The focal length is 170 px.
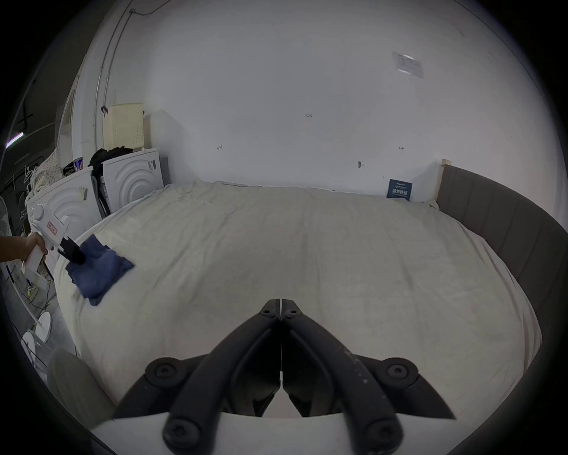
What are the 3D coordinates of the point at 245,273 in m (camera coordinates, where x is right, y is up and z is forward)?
(-0.083, -0.099, 0.350)

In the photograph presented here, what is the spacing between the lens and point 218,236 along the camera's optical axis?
1.562ft

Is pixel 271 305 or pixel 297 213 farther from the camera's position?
pixel 297 213

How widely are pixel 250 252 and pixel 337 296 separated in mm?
235

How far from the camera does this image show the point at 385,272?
1.129 feet

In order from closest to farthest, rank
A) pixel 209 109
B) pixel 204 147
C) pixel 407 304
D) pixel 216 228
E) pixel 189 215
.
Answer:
1. pixel 407 304
2. pixel 216 228
3. pixel 189 215
4. pixel 209 109
5. pixel 204 147

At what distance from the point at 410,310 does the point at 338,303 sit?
156 mm

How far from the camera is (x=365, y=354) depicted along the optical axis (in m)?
0.191

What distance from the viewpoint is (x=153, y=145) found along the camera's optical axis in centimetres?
121.4

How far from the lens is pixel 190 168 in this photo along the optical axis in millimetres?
1235

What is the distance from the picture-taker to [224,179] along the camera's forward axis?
1.214 metres

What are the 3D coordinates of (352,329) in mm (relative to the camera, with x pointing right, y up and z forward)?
(115, -170, 234)

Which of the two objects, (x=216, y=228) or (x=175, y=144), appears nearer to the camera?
(x=216, y=228)

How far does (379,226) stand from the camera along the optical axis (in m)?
0.543

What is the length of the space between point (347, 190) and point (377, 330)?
0.953 m

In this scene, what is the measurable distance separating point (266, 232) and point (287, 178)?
2.286 ft

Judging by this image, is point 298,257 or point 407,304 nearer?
point 407,304

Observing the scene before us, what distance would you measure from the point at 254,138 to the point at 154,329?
1136mm

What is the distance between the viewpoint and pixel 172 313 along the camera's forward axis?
9.56 inches

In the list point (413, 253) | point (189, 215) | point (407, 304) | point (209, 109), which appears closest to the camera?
point (407, 304)

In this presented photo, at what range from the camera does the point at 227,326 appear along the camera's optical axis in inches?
9.42

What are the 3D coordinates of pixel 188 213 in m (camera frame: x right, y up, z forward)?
(-0.399, 0.061, 0.626)

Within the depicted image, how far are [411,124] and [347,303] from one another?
114.7 centimetres
